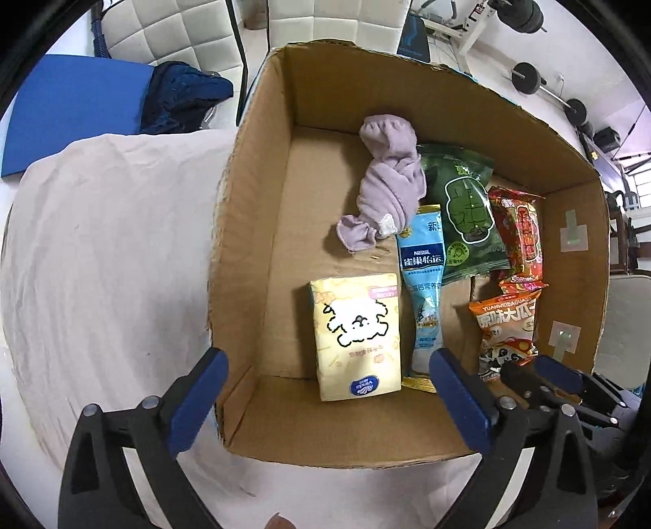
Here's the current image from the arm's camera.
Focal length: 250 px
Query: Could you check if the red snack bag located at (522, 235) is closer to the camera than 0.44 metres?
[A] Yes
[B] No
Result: A
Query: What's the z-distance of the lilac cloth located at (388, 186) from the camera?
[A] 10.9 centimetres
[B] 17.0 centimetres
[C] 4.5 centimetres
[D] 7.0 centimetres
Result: B
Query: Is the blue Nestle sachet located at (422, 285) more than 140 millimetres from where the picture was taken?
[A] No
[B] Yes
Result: B
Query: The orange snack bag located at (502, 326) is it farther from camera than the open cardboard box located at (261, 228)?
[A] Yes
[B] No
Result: A
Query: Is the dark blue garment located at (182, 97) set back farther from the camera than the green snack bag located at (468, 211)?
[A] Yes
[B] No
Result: A
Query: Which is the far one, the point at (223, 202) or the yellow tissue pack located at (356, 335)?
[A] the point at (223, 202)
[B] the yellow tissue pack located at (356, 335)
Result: B
